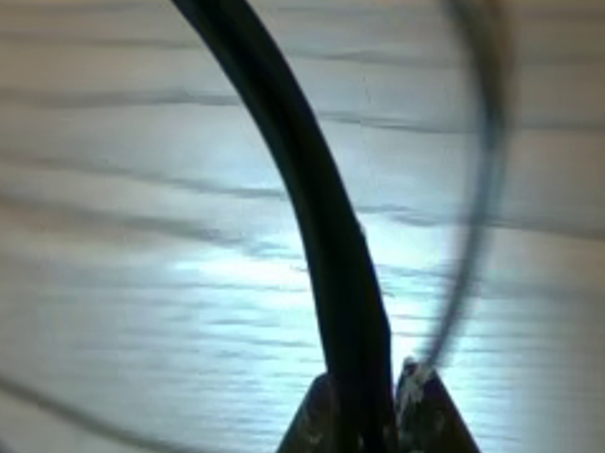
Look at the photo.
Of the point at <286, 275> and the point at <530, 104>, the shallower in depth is the point at <530, 104>.
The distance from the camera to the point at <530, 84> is 18.9 centimetres.
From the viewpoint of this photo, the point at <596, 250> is 20.6 centimetres away.
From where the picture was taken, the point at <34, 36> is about 20.8 centimetres away.
